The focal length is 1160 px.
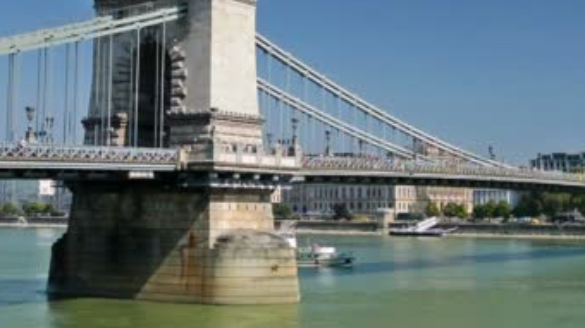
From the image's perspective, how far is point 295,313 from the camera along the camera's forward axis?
33860mm

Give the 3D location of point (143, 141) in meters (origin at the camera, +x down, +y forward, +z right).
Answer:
(-0.75, 38.70, -4.91)

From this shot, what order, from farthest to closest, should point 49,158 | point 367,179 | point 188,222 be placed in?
1. point 367,179
2. point 188,222
3. point 49,158

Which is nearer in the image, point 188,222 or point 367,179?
point 188,222

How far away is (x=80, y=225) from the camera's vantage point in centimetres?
3736

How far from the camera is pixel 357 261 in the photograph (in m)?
65.2

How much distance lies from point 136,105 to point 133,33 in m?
2.56

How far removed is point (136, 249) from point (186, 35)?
684cm

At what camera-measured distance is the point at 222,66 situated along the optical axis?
36.4 meters

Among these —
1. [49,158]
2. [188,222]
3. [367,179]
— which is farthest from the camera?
[367,179]

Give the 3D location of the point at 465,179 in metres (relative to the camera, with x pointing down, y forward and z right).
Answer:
(0.71, 52.49, 7.88)

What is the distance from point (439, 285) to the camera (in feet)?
154

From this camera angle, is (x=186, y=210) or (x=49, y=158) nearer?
(x=49, y=158)

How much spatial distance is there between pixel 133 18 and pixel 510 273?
27032 mm

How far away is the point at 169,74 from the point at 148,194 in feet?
14.1

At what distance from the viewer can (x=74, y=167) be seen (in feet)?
98.5

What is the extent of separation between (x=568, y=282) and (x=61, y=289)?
22.8 meters

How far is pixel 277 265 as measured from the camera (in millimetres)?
34763

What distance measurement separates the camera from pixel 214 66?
3606cm

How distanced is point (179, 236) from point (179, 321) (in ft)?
13.8

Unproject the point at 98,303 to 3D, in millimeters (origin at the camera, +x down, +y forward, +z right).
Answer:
(4195, 35517, -5820)

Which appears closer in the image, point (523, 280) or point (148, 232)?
point (148, 232)

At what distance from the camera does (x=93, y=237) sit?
3683cm
